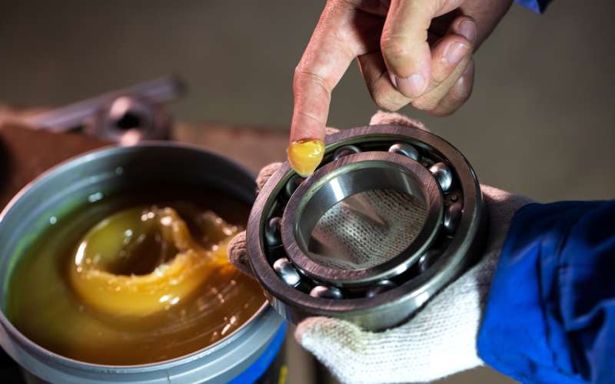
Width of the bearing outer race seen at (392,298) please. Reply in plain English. To fit around the bearing outer race seen at (392,298), the fingers should spread 11.1 centimeters.
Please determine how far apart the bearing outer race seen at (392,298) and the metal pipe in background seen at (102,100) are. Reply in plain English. A string stretched from the bearing outer race seen at (392,298) to the metal pipe in background seen at (102,100) would measure 49.2 centimeters.
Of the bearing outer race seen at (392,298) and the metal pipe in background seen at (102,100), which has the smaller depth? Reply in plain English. Of the bearing outer race seen at (392,298) and the metal pipe in background seen at (102,100), the lower depth value goes to the bearing outer race.
